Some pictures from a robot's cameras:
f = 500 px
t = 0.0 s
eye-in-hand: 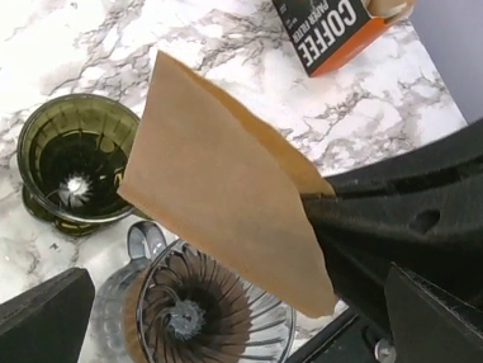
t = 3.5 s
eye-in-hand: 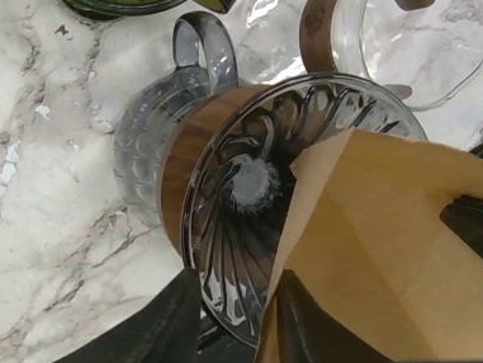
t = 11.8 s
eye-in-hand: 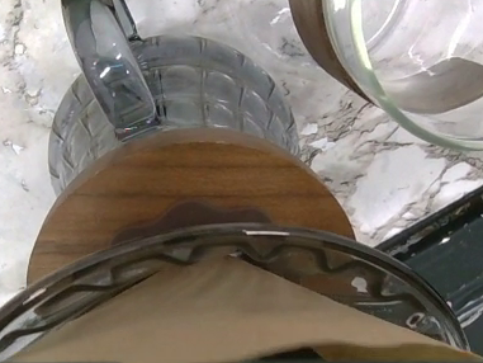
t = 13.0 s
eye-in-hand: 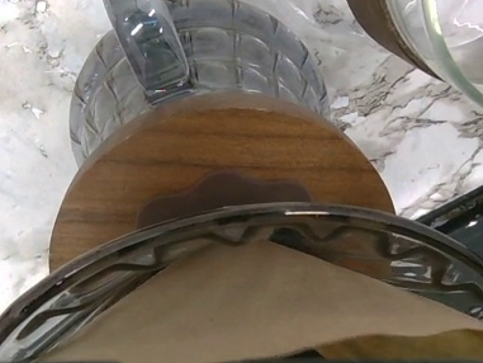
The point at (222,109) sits 122 millimeters from the camera.
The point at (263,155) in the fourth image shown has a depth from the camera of 128 millimeters.
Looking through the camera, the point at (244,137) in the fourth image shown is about 125 millimeters away.
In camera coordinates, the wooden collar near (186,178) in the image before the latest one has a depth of 134 millimeters.
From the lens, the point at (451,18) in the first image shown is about 733 millimeters away.
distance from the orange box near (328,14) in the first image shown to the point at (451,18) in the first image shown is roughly 285 millimeters
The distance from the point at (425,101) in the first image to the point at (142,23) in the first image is 406 millimeters.
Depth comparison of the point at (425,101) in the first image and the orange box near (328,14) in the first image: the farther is the point at (425,101) in the first image.
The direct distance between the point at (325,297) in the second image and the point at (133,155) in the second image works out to 165 millimeters.
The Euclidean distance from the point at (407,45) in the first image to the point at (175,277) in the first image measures 547 millimeters.
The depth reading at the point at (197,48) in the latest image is 170 millimeters.
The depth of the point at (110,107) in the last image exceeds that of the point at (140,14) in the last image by 38 millimeters.
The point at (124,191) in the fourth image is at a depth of 124 millimeters.
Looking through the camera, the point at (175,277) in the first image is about 342 millimeters away.
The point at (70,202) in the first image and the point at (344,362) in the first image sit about 330 millimeters from each other.
